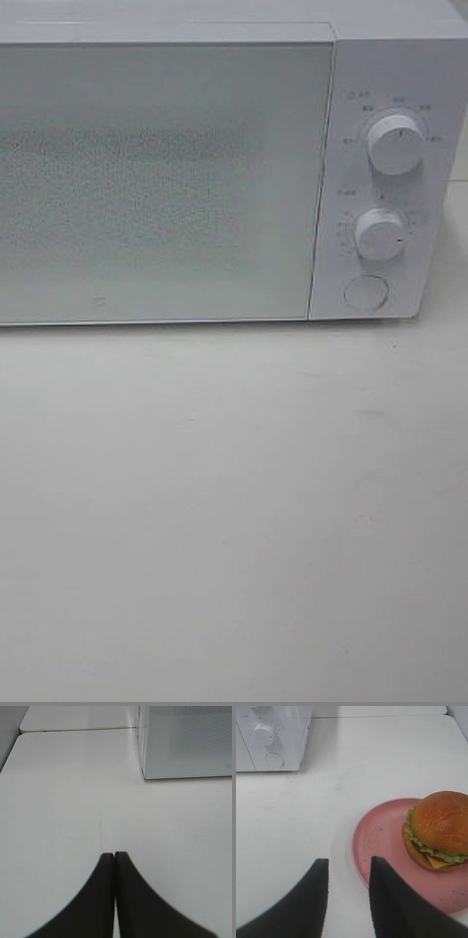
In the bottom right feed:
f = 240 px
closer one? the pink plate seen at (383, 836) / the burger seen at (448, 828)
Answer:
The burger, I think.
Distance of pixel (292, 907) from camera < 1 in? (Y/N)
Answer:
N
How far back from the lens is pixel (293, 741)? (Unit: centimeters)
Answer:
About 46.7 cm from the camera.
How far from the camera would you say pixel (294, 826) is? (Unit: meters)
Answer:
I'd estimate 0.449 m.
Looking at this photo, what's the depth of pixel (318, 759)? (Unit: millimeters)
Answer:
Its depth is about 567 mm.
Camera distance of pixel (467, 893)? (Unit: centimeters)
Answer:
35.9 cm, roughly.
